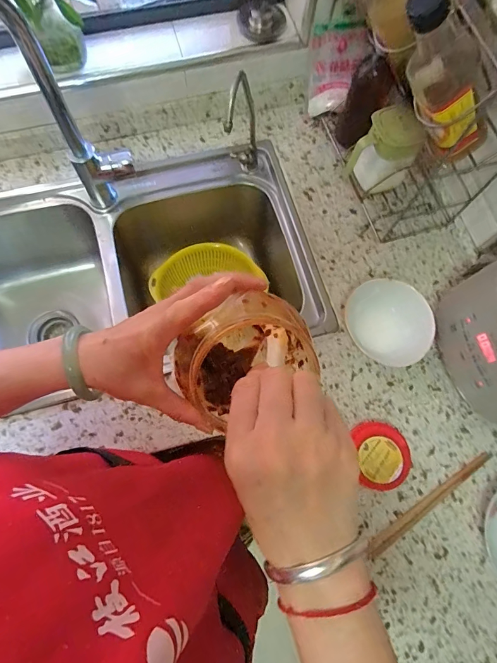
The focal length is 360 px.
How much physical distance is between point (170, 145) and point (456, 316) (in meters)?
0.581

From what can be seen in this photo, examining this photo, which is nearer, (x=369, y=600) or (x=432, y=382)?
(x=369, y=600)

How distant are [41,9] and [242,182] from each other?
373 mm

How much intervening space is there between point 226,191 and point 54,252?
0.394 m

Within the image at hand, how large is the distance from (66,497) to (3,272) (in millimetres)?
688

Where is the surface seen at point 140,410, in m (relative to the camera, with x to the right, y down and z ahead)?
(-0.165, 0.121, 0.537)

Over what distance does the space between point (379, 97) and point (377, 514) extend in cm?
63.0

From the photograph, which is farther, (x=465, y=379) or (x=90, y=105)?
(x=90, y=105)

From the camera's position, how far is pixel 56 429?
52.5cm

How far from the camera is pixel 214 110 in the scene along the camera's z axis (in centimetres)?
70.8

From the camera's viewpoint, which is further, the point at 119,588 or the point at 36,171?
the point at 36,171

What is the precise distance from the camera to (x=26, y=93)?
1.942ft

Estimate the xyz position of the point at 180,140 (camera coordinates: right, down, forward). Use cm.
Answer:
(-13.2, -36.4, 70.1)

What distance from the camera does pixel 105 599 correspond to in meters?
0.222

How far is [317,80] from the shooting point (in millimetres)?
660

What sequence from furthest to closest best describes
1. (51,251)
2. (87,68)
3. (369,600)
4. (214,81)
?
(51,251), (214,81), (87,68), (369,600)

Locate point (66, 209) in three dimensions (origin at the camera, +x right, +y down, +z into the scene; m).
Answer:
(-0.346, -0.228, 0.676)

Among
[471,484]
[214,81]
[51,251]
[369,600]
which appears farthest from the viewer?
[51,251]

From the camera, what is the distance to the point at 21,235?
0.701m

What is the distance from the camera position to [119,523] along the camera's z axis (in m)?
0.287

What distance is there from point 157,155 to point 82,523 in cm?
64.7

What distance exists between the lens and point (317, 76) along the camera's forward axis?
2.152ft

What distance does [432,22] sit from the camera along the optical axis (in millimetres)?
327
